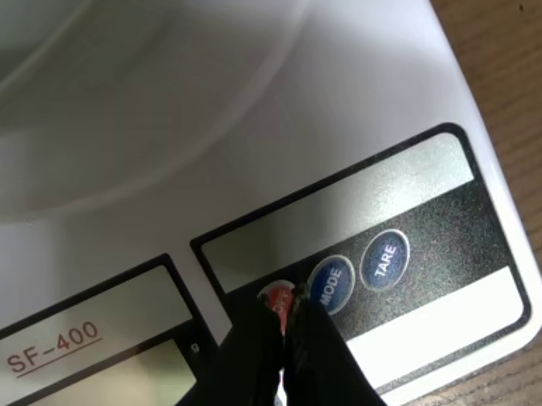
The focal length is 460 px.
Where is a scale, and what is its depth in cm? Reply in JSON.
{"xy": [47, 278], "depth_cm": 10.4}
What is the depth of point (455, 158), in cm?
10.6
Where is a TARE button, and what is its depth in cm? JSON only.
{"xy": [386, 254], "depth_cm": 10.8}
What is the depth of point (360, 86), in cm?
10.4
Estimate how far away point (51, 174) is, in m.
0.10
